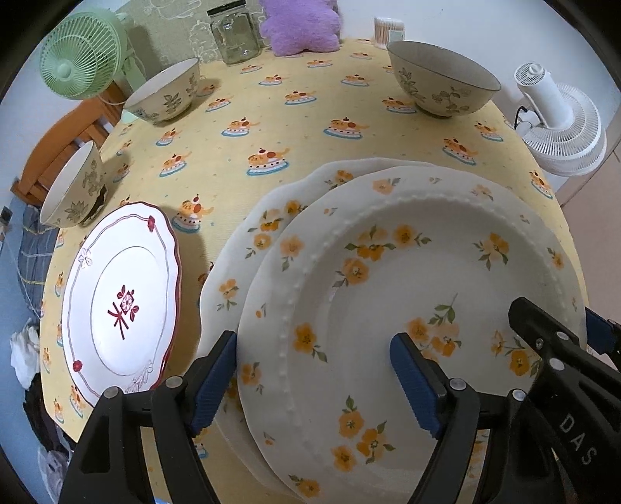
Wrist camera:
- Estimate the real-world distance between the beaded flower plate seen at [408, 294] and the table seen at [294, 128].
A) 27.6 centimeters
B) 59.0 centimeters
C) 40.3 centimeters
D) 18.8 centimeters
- D
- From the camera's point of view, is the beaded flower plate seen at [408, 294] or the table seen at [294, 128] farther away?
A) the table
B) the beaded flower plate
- A
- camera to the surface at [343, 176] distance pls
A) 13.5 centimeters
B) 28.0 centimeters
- A
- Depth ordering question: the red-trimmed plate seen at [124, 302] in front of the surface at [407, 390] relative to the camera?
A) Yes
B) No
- B
